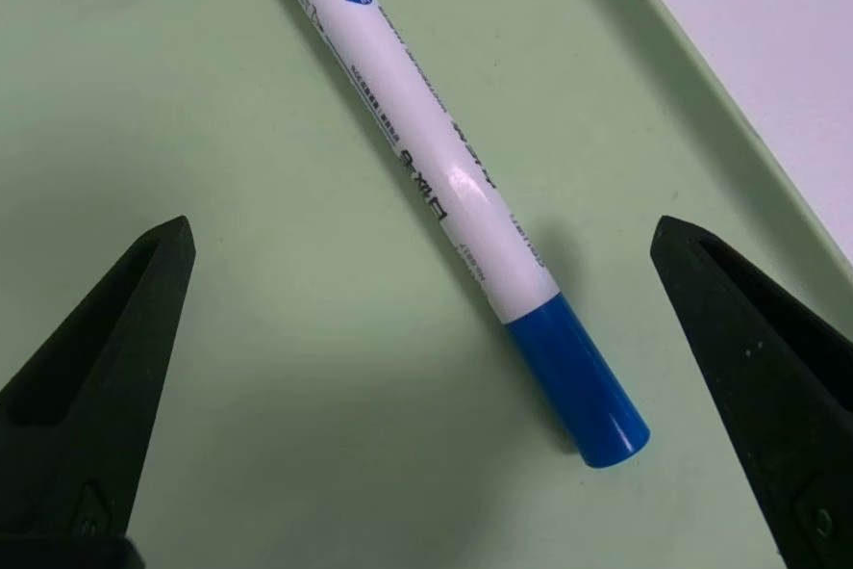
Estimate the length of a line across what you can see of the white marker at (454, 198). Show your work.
True span ≈ 1.5 cm
Opposite edges: (433, 212), (489, 177)
Span in pixels = √((489 - 433)² + (212 - 177)²) = 66 px
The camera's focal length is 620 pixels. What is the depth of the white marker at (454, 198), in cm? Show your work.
Depth = focal length · true span / span in pixels = 620 · 1.5 / 66 = 14.1 cm
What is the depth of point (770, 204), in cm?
15.1
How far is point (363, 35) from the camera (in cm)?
14.6
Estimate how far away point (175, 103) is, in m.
0.16
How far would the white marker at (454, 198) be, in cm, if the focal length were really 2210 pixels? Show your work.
Depth = focal length · true span / span in pixels = 2210 · 1.5 / 66 = 50.2 cm
